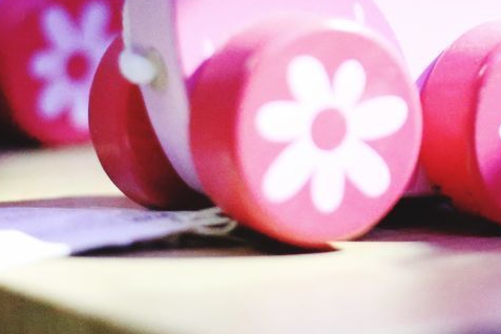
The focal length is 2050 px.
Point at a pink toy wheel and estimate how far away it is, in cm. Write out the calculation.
Pixel: (306, 129)
Edges: (195, 81), (413, 172)
Size in pixels = √((413 − 195)² + (172 − 81)²) = 236 px
Physical size ≈ 4.5 cm
Depth = focal length × physical size / size in pixels = 2050 × 4.5 / 236 = 39.1 cm
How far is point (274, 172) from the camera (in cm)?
38.9
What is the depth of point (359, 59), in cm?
40.0
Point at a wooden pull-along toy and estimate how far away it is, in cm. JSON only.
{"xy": [359, 9], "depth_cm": 42.1}
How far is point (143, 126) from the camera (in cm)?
42.1
